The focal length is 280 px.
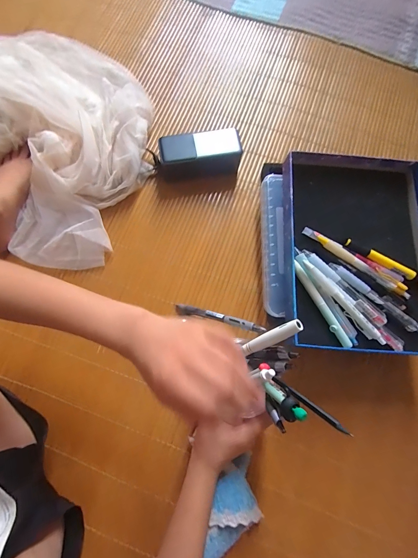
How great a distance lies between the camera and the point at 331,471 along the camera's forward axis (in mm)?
368

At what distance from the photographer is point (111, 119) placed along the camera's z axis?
17.13 inches

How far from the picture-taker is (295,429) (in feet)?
1.236

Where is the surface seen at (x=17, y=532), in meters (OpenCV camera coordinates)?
(-0.186, 0.246, 0.251)

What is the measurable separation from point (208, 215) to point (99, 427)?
352 millimetres

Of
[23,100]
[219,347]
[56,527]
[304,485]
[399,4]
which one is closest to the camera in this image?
[219,347]

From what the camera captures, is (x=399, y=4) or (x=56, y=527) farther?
(x=399, y=4)

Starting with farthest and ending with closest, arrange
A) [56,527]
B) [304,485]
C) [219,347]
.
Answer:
[304,485] → [56,527] → [219,347]

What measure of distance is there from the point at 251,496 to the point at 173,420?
128mm

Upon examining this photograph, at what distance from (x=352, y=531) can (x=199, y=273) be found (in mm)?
384

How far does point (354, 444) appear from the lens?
376 mm

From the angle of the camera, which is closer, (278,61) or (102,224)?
(102,224)

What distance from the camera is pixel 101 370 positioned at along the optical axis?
0.380 m

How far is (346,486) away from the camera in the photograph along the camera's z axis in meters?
0.364

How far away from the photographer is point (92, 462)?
34.7 cm

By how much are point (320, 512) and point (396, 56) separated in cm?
80.0

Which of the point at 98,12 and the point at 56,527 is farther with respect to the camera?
the point at 98,12

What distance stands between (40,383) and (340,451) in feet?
1.377

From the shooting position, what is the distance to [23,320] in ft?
0.803

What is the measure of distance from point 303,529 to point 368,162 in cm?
49.2

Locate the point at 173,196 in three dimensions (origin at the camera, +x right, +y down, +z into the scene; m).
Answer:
(-0.062, -0.137, 0.462)

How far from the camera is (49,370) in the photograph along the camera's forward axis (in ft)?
1.247

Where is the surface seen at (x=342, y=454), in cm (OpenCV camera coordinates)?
(17.4, 23.1, 37.3)
